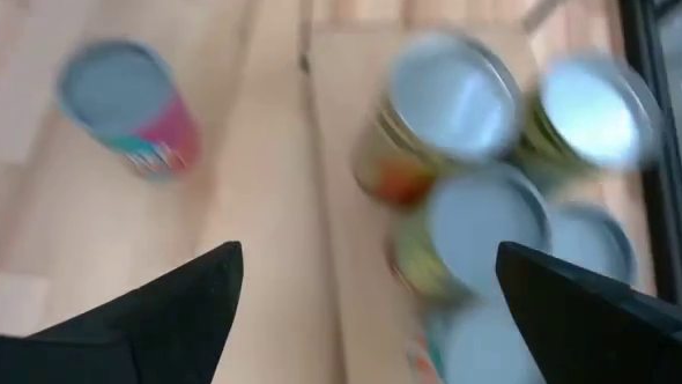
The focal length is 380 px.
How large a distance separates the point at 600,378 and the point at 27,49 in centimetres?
41.8

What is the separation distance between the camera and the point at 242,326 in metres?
0.270

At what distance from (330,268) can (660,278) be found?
290mm

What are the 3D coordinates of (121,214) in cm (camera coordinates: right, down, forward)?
(-16.5, 1.7, 28.1)

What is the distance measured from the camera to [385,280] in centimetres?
25.0

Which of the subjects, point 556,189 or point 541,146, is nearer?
point 541,146

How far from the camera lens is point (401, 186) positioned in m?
0.231

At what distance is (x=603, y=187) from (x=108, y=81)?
412 millimetres

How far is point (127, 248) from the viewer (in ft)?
0.900

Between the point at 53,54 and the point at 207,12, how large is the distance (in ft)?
0.432

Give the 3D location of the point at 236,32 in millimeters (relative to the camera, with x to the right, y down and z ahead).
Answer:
(-95, -145, 340)

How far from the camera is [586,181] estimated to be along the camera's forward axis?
0.205m

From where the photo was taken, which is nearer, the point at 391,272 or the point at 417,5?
the point at 391,272

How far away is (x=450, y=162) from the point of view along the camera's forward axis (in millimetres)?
187

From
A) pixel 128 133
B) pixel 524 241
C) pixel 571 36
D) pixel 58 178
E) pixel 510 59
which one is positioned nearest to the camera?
pixel 524 241

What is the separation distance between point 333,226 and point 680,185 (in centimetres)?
32.8

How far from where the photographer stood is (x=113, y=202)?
0.282 metres

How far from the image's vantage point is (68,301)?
0.259 m

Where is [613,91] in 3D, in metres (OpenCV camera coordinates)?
(0.150, -0.055, 0.205)

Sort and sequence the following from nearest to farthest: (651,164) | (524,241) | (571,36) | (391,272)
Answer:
(524,241) < (391,272) < (651,164) < (571,36)

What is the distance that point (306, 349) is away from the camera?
0.892ft

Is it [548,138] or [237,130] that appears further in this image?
[237,130]

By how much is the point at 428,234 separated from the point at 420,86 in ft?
0.243
